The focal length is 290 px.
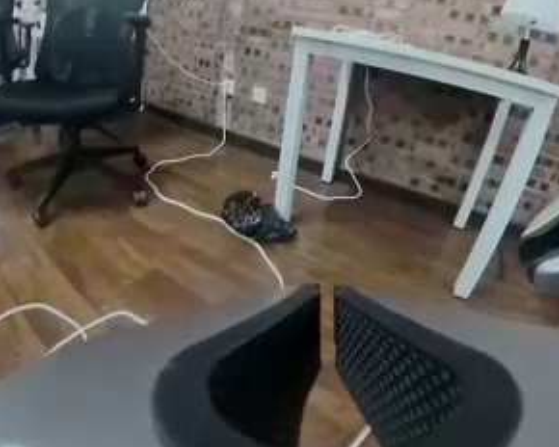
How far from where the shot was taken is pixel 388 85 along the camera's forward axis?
1.20m

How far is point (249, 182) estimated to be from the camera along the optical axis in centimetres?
148.3

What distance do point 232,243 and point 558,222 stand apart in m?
1.00

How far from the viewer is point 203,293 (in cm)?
88.7

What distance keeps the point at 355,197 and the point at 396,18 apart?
92.3 centimetres

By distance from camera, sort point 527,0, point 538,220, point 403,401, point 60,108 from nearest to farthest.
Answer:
point 403,401 → point 538,220 → point 527,0 → point 60,108

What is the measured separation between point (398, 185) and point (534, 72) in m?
0.87

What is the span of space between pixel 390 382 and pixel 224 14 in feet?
6.34

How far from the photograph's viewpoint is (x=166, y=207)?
1212 mm

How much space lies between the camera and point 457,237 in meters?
1.22

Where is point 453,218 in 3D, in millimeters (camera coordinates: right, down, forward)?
(886, 11, 1334)

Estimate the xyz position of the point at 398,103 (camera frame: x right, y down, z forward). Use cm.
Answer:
(56.7, -56.6, 121.9)

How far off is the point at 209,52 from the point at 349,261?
153.7cm

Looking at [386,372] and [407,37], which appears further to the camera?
[407,37]

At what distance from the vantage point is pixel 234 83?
64.95 inches

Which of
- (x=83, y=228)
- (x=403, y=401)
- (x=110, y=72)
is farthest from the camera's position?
(x=110, y=72)

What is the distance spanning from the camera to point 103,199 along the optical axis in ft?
3.88

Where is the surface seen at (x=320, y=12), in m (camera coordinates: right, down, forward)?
(0.181, -1.054, 1.185)

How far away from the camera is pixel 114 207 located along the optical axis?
116.0 cm

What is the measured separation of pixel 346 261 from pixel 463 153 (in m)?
0.78

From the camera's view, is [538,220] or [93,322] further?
[93,322]

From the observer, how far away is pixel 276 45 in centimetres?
139.2
